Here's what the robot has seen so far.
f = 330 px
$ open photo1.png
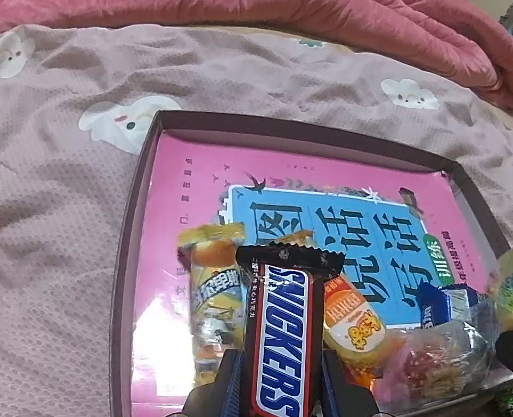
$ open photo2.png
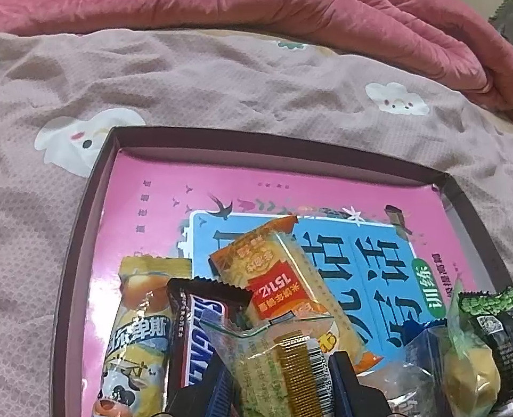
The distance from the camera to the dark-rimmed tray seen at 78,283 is 14.4 cm.
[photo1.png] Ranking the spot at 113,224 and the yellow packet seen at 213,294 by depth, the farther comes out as the spot at 113,224.
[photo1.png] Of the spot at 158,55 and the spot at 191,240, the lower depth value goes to the spot at 191,240.
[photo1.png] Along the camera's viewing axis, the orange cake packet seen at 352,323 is 15.3 cm out.
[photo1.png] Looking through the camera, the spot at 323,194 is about 25.7 cm away.
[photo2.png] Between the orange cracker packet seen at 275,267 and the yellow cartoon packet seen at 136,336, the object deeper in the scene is the orange cracker packet.
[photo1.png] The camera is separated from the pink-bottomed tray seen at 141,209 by 20.0 cm.
